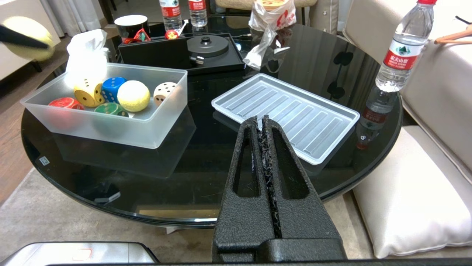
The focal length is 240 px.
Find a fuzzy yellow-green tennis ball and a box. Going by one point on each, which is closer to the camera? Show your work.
Fuzzy yellow-green tennis ball: at (133, 95), depth ≈ 47.7 cm
Box: at (140, 130), depth ≈ 39.7 cm
Depths: 39.7 < 47.7
Closer: box
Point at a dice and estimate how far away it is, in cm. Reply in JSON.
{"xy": [112, 84], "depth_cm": 50.4}
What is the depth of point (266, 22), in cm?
83.8
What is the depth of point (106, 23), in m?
2.15
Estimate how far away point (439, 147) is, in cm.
81.5
